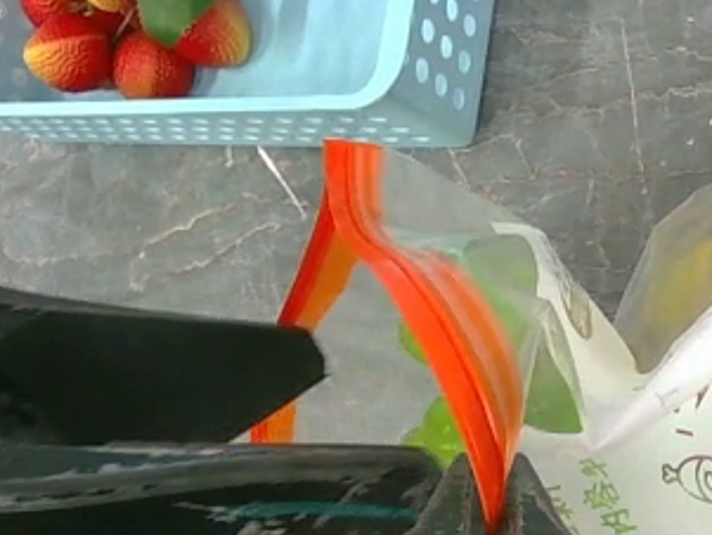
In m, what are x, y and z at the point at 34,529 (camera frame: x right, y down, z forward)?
(-0.044, 0.036, 0.131)

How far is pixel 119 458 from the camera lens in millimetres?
139

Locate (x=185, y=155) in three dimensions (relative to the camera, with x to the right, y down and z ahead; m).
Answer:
(-0.082, -0.054, 0.483)

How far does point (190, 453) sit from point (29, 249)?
0.426 m

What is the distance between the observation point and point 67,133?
19.36 inches

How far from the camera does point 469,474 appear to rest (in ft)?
0.430

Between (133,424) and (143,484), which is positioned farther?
(133,424)

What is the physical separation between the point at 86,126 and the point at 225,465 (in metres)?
0.335

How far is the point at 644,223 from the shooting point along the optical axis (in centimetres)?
34.3

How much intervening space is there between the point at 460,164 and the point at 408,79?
77 millimetres

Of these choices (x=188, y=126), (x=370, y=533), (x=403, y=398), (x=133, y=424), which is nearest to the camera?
(x=370, y=533)

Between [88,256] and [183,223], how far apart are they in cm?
6.7

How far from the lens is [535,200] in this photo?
37.0 centimetres

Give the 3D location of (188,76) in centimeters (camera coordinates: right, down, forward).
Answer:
(-7.8, -8.9, 46.7)

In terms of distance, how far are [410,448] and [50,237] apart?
0.408m

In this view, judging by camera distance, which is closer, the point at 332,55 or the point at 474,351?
the point at 474,351

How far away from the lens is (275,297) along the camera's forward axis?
17.24 inches

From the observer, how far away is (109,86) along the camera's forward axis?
0.475 meters

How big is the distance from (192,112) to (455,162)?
0.107m

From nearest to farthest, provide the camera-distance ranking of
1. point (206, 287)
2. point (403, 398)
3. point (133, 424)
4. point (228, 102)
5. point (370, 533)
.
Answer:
point (370, 533) < point (133, 424) < point (228, 102) < point (403, 398) < point (206, 287)

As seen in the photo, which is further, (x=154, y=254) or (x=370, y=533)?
(x=154, y=254)

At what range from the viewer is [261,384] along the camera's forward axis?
227 millimetres

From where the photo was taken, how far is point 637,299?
33.0cm
